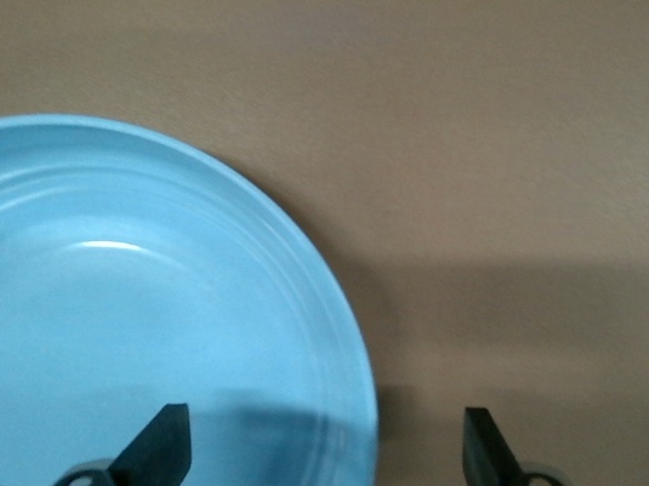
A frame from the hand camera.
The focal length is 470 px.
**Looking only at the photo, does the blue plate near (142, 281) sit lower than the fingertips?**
no

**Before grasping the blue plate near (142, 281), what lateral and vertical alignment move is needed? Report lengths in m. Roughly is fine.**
left 0.07 metres, up 0.05 metres

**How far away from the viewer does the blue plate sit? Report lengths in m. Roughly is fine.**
~0.17 metres

